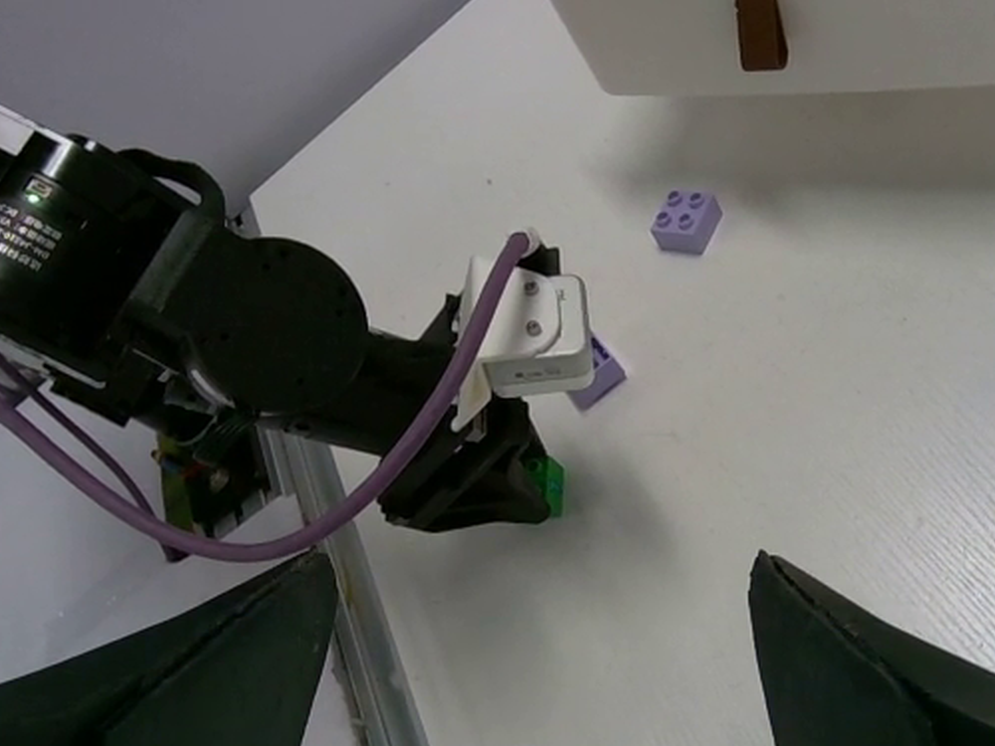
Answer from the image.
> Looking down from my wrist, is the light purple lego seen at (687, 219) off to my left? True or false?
false
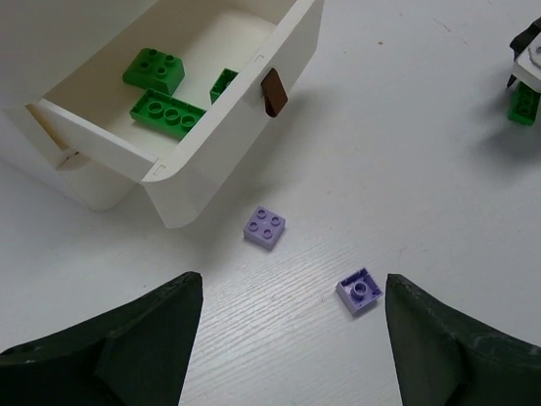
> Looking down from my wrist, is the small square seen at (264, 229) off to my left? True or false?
true
